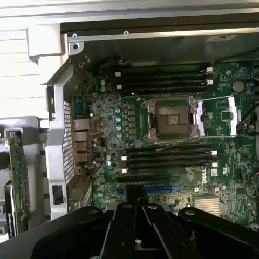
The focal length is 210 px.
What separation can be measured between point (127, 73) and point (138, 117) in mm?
75

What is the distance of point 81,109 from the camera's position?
35.2 cm

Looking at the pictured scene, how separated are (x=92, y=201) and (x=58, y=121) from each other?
0.190m

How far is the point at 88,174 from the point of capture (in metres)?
0.355

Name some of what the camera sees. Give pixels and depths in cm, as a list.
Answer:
- socket [172,119]: 35.9 cm
- green board [227,179]: 37.4 cm

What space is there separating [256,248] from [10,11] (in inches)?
17.88

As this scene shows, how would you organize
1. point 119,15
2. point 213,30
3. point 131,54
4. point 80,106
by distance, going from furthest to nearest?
point 119,15 > point 80,106 > point 131,54 > point 213,30

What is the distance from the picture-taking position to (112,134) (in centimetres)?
35.9

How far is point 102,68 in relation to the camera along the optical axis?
347 millimetres

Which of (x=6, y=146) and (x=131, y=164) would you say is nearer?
(x=6, y=146)

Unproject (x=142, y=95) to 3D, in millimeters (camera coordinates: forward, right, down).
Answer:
(360, 21, -57)

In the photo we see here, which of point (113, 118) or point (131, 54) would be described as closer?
point (131, 54)

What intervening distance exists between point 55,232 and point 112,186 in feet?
0.930

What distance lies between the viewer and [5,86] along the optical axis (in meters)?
0.362

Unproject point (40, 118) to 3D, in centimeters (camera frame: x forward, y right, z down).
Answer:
(36.8, -15.7, -1.9)

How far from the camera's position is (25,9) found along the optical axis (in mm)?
361

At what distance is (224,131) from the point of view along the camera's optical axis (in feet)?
1.219

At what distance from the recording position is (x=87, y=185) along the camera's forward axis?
319mm
